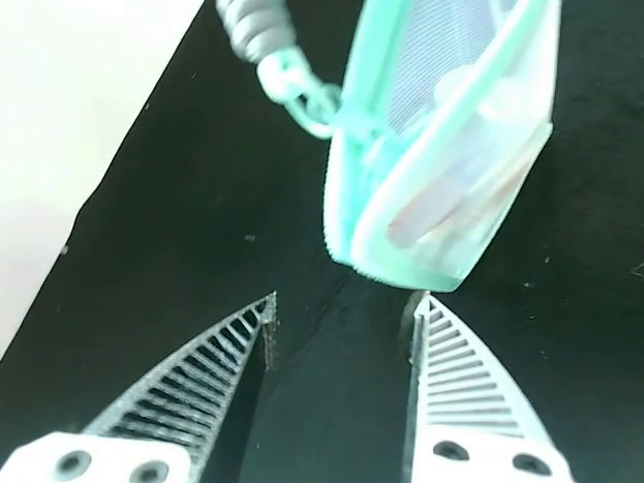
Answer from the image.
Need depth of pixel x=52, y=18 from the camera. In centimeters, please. Around 39.5 cm.
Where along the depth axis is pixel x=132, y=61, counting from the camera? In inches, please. Depth: 18.3 in.
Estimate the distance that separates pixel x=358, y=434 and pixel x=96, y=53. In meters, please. Somewhere around 0.404 m.
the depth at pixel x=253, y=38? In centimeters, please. The depth is 13.4 cm.
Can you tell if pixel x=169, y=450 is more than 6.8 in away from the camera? No.
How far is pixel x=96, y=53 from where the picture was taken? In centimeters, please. Somewhere near 43.6 cm.
